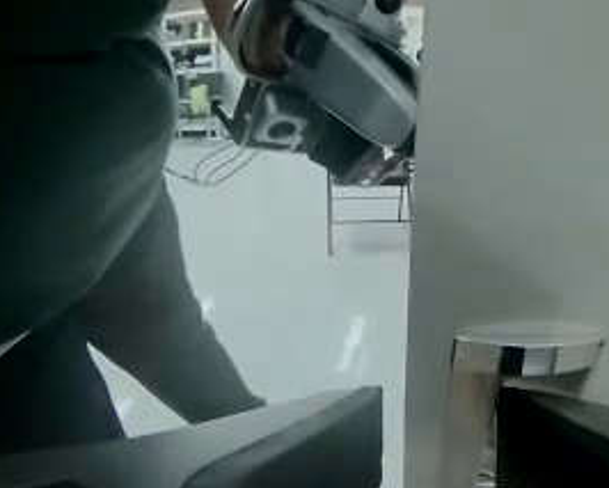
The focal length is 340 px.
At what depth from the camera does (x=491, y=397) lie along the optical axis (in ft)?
0.278

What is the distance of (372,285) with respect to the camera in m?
1.771

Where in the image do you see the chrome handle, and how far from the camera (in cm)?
(523, 360), 7.2 cm

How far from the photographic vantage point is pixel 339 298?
69.09 inches

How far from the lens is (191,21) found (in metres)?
4.713

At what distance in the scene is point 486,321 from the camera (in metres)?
0.083

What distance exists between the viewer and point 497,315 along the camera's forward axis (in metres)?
0.082
